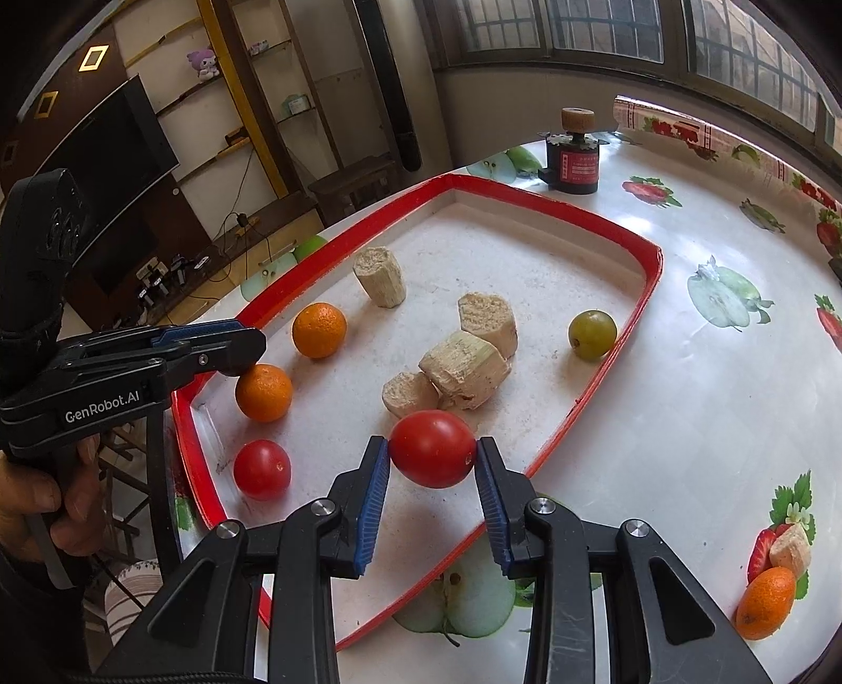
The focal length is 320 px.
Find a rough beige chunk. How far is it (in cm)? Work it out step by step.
Location: (487, 317)
Endpoints: (460, 298), (517, 337)
Apparent size = √((517 - 460)² + (337 - 298)²) = 69 px
Actual size ≈ 3.5 cm
Distance from the camera = focal length · actual size / apparent size = 320 · 3.5 / 69 = 16.2 cm
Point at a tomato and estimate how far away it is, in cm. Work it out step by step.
Location: (431, 445)
Endpoints: (393, 428), (471, 467)
Apparent size = √((471 - 393)² + (467 - 428)²) = 87 px
Actual size ≈ 3.2 cm
Distance from the camera = focal length · actual size / apparent size = 320 · 3.2 / 87 = 11.8 cm
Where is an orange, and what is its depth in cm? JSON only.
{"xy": [264, 388], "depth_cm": 16.0}
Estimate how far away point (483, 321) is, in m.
0.156
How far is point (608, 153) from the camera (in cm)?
34.4
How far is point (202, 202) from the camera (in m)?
1.395
